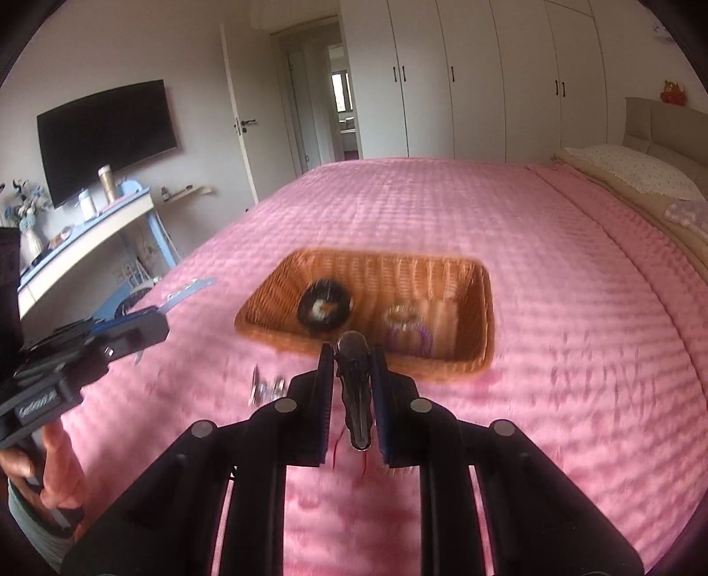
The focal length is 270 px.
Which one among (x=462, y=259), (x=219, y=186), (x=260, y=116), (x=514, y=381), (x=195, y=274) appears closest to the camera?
(x=514, y=381)

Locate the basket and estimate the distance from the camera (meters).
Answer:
[485, 310], 0.263 meters

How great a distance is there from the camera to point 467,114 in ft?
5.099

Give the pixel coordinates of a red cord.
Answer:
(365, 463)

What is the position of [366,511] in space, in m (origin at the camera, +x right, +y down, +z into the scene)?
(0.011, 0.187, 0.172)

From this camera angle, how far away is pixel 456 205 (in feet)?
2.178

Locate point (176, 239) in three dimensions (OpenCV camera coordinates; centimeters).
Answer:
(-122.5, -33.7, 159.5)

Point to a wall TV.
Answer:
(106,138)

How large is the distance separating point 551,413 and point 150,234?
1.951 m

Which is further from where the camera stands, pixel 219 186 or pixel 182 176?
pixel 219 186

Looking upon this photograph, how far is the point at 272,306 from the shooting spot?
1.185 ft

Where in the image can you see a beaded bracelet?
(405, 326)

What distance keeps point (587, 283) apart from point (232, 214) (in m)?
2.310

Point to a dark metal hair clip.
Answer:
(354,386)

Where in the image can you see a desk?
[88,231]

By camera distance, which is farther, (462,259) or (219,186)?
(219,186)

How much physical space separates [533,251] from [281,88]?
3012mm

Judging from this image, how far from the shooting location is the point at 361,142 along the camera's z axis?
189.6cm

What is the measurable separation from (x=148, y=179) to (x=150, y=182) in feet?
0.092

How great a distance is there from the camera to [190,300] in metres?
0.455

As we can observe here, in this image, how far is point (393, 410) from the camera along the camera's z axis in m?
0.079

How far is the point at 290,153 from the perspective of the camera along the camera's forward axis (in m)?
2.710

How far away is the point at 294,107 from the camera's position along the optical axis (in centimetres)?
321.5
